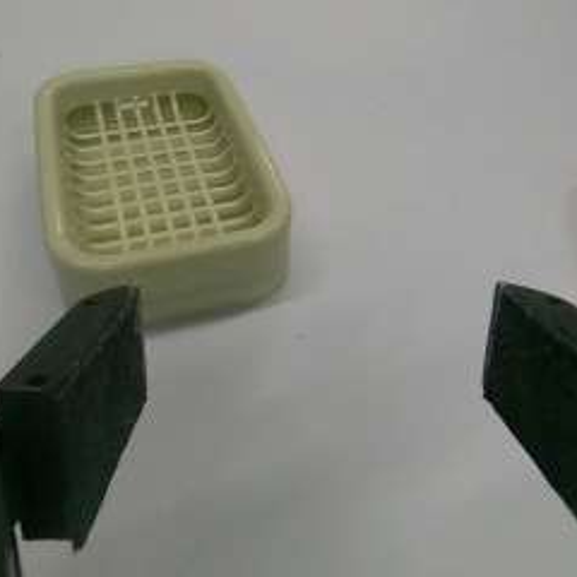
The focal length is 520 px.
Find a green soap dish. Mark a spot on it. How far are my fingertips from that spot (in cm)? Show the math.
Where the fingertips would meet: pixel (306, 323), depth: about 11.4 cm
Green soap dish: pixel (162, 186), depth: about 21.7 cm
Ahead = object depth - fingertip depth = 21.7 - 11.4 = 10.3 cm
Right of the fingertips: about -5.1 cm
Down from the fingertips: about -5.0 cm
Straight-line distance = sqrt(ahead^2 + right^2 + down^2) = sqrt(10.3^2 + (-5.1)^2 + (-5.0)^2) = 12.5 cm
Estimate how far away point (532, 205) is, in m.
0.239
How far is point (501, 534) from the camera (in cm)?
15.0
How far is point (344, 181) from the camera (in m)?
0.245
